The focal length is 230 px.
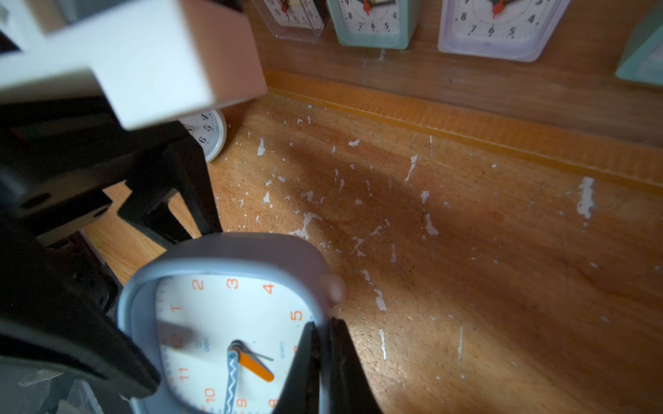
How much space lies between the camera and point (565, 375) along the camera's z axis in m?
0.134

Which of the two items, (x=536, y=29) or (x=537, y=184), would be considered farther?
(x=537, y=184)

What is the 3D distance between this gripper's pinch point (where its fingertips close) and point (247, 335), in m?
0.051

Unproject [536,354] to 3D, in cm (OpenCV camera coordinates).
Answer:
(12.9, 8.7, 14.0)

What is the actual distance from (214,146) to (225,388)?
205 millimetres

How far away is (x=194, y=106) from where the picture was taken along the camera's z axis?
0.216ft

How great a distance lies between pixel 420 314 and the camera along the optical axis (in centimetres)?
16.7

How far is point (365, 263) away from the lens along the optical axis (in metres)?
0.188

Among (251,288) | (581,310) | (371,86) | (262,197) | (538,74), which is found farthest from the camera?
(262,197)

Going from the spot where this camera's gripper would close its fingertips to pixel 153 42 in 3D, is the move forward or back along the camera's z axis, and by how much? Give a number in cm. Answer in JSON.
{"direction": "back", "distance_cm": 3.6}

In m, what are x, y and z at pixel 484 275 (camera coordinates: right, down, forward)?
(0.108, 0.047, 0.157)

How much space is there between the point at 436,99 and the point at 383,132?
47mm

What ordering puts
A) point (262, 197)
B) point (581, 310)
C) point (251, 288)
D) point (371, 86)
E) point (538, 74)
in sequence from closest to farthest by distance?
point (251, 288) → point (581, 310) → point (538, 74) → point (371, 86) → point (262, 197)

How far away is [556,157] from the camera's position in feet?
0.437

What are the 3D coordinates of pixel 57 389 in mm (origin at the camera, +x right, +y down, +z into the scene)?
(-363, 239, 316)

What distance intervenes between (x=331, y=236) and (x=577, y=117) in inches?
7.26

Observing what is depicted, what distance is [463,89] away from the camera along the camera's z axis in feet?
0.587

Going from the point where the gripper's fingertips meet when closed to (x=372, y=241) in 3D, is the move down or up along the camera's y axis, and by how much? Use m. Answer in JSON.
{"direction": "up", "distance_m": 0.021}

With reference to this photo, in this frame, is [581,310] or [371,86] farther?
[371,86]

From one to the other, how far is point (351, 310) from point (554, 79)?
0.209 metres

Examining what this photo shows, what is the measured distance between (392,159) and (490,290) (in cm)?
11.1

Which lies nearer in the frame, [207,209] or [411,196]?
[207,209]

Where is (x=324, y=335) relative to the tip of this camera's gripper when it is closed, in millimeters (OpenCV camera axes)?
(0, -4, -8)

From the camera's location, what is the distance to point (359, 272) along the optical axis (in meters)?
0.188

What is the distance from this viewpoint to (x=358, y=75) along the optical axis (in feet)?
0.709

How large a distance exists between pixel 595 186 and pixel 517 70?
0.286 feet

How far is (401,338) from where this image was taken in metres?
0.169
